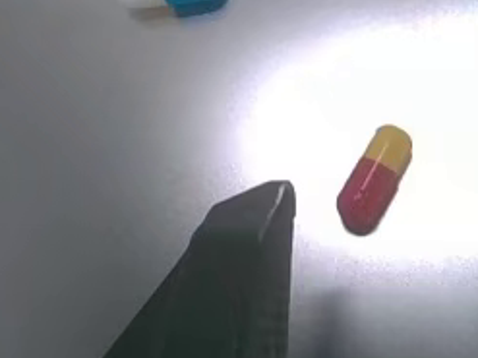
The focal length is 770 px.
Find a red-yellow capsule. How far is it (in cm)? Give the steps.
Pixel: (374, 175)
Edges: (346, 231), (404, 130)
Apparent size = sqrt((404 - 346)**2 + (231 - 130)**2) = 116 px
Actual size ~ 2.0 cm
Depth = focal length * actual size / apparent size = 770 * 2.0 / 116 = 13.3 cm
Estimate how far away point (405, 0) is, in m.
0.144
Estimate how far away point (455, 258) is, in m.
0.128
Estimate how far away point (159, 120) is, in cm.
14.1
